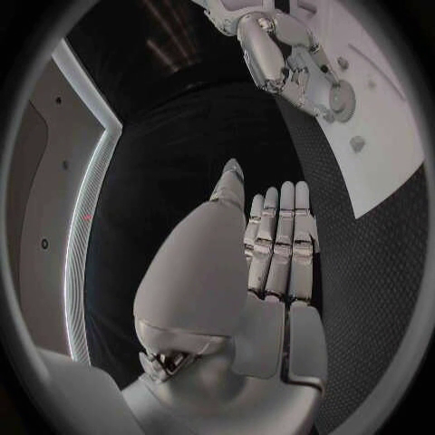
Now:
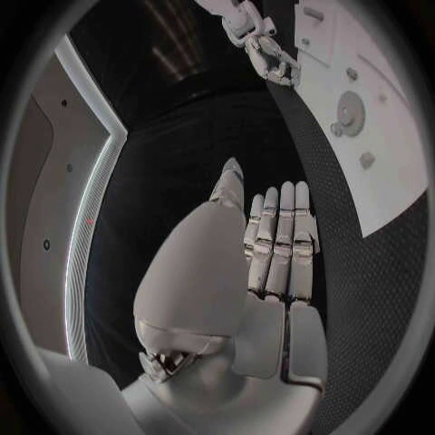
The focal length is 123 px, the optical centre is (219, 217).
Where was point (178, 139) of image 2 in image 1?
[175, 130]
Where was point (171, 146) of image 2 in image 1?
[167, 138]
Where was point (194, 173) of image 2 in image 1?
[191, 164]
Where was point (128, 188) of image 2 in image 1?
[124, 181]
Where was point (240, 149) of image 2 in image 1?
[237, 139]
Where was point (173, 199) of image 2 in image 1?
[170, 190]
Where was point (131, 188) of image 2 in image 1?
[128, 182]
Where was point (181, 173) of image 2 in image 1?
[178, 164]
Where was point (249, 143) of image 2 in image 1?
[245, 133]
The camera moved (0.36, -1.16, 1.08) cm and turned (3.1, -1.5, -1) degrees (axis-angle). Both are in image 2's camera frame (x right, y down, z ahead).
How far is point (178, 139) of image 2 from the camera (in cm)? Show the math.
Same point in image 1: (175, 130)
Lens distortion: too large to triangulate
Depth by eye ≈ 100.9 cm
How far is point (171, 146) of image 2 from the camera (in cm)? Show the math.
Same point in image 1: (167, 138)
Lens distortion: too large to triangulate
Depth by eye ≈ 100.5 cm
